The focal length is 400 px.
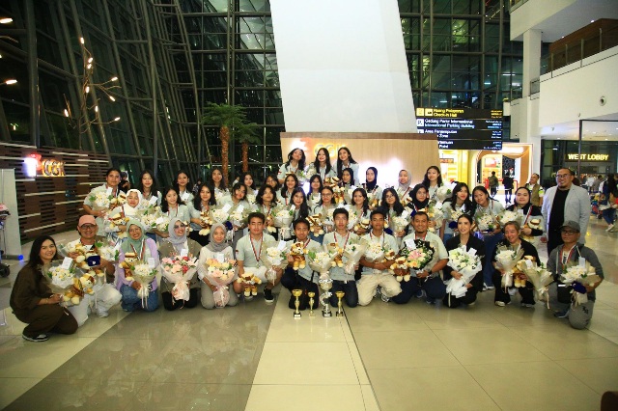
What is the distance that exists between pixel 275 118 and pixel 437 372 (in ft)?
62.4

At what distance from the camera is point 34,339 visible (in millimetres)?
3863

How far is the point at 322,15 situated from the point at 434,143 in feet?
14.9

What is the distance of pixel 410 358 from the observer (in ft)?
11.4

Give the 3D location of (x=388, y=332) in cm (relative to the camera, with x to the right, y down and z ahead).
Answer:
(82, 130, 408)

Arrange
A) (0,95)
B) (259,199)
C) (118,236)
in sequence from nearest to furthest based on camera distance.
1. (118,236)
2. (259,199)
3. (0,95)

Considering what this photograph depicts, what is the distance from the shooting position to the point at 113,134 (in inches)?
553

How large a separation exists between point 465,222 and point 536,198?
8390mm

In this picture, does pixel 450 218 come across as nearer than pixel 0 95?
Yes

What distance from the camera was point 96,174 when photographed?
11.6 metres

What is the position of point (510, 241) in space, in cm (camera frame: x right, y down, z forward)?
(246, 44, 487)

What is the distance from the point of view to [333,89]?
10688 millimetres

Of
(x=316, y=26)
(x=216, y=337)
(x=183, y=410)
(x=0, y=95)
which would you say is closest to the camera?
(x=183, y=410)

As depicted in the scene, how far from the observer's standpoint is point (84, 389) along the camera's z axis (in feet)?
9.84

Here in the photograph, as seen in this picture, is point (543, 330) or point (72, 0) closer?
point (543, 330)

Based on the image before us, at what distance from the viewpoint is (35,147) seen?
8.91 metres

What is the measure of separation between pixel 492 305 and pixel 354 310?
5.67 feet

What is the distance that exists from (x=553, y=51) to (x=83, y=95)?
1612 cm

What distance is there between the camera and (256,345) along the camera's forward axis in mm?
3760

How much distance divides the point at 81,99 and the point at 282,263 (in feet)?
32.1

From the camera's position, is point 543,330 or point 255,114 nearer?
point 543,330

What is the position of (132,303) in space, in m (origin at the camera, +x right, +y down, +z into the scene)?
(-2.05, 1.14, 4.63)

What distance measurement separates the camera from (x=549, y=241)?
5574 mm
